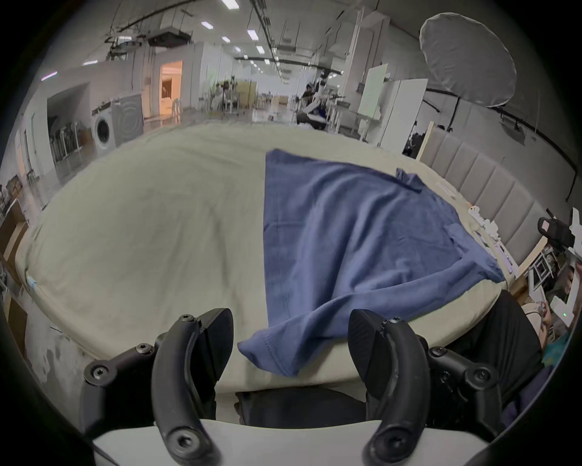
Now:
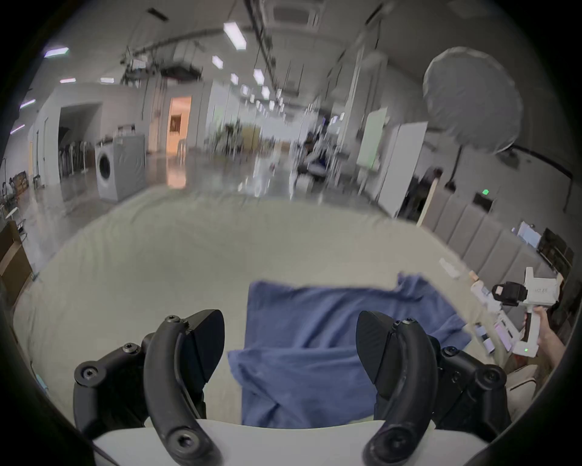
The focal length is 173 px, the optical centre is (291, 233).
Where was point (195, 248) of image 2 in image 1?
[210, 150]
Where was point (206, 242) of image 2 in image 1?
[220, 147]
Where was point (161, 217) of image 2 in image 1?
[171, 142]
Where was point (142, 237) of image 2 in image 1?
[156, 152]
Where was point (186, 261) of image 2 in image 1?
[203, 156]
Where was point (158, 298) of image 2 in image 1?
[178, 173]
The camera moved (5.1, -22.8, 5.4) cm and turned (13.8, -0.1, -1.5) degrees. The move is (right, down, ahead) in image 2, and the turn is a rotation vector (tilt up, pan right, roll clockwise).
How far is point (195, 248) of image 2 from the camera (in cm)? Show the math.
Same point in image 1: (210, 150)
Lens distortion: too large to triangulate
Depth ≈ 55.2 cm
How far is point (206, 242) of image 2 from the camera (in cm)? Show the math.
Same point in image 1: (220, 147)
Lens distortion: too large to triangulate
Depth ≈ 60.0 cm
